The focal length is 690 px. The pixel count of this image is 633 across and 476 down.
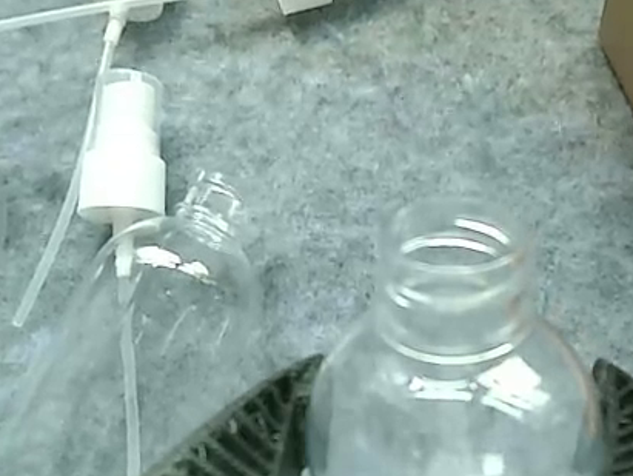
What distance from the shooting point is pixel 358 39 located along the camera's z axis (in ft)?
0.726

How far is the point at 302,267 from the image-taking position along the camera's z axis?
0.643 feet

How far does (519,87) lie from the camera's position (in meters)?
0.205

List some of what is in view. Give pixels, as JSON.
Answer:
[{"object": "upright clear bottle", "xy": [450, 413]}]

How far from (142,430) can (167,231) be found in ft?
0.177

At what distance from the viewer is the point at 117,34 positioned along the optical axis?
0.224 meters

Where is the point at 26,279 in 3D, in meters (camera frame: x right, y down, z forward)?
(-0.082, 0.012, 0.210)

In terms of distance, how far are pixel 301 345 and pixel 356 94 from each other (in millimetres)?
79

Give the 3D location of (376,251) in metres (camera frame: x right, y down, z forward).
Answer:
(0.017, 0.004, 0.195)

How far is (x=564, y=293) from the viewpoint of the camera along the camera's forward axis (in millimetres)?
181

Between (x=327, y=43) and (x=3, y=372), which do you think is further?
(x=327, y=43)

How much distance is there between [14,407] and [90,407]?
2.1 cm

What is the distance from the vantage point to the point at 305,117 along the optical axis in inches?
8.43

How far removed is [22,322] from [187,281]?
0.194 feet

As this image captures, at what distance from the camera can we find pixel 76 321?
20.2cm

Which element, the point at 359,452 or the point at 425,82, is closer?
the point at 359,452

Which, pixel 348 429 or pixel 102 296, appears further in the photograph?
pixel 102 296

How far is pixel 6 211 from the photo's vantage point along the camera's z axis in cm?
21.9
